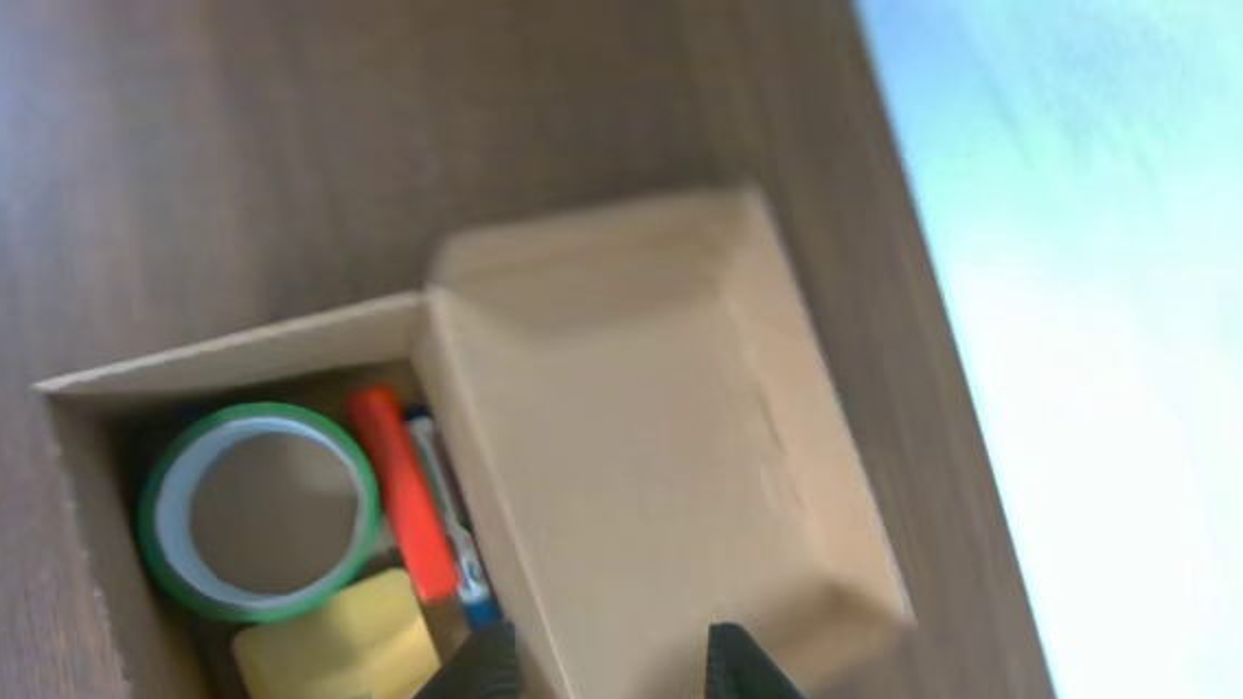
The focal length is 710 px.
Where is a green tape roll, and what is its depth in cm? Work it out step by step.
Location: (237, 424)
Endpoints: (258, 404), (258, 621)
Size in pixels = 621 - 404 = 217 px
Physical size ≈ 8.9 cm
Depth = focal length * physical size / size in pixels = 710 * 8.9 / 217 = 29.1 cm
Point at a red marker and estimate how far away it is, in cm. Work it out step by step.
Location: (373, 413)
Endpoints: (366, 391), (444, 598)
Size in pixels = sqrt((444 - 366)^2 + (598 - 391)^2) = 221 px
Physical size ≈ 10.2 cm
Depth = focal length * physical size / size in pixels = 710 * 10.2 / 221 = 32.8 cm
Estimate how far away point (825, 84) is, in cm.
49.6
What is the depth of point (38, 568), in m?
0.305
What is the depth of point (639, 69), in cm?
44.8
